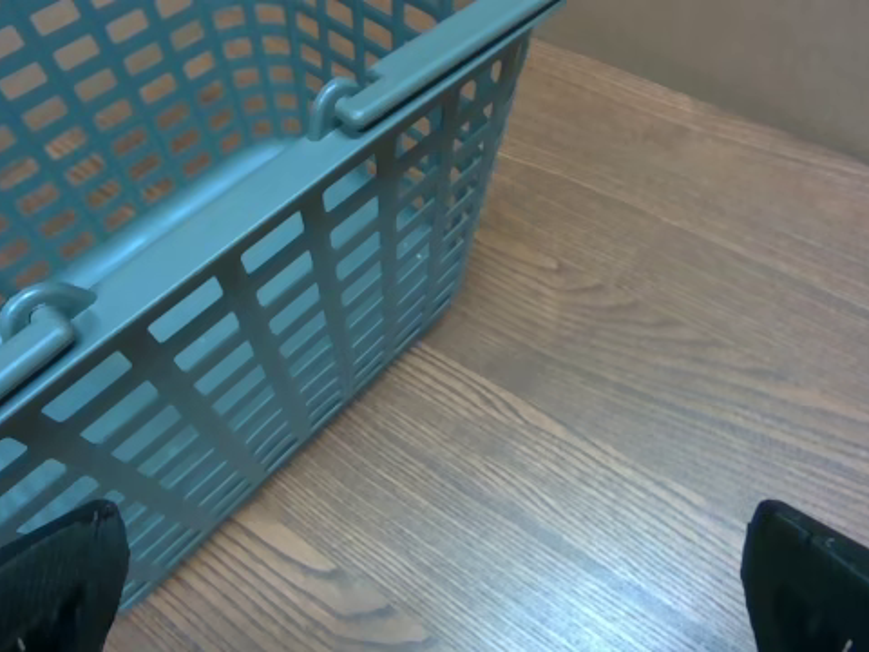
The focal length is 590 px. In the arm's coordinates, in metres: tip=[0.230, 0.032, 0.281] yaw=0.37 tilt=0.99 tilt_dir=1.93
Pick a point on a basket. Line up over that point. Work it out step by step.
Basket: at (165, 180)
Spot straight below the gripper: (409, 634)
Gap right in the picture ≈ -0.195 m
Gap up in the picture ≈ 0.306 m
Picture right, in the arm's axes = (cos(yaw), sin(yaw)) = (cos(0.37), sin(0.37)) = (0.932, 0.362)
Picture up, in the arm's axes = (-sin(yaw), cos(yaw)) = (-0.362, 0.932)
Move = gap right × picture right + gap up × picture up = -0.195 × (0.932, 0.362) + 0.306 × (-0.362, 0.932) = (-0.293, 0.215) m
New position = tip + move = (0.230, 0.032) + (-0.293, 0.215) = (-0.063, 0.247) m
Length of the move = √((-0.293)² + 0.215²) = 0.363 m
Lined up to begin with (within 0.02 m)? 0.363 ≥ 0.02, so no
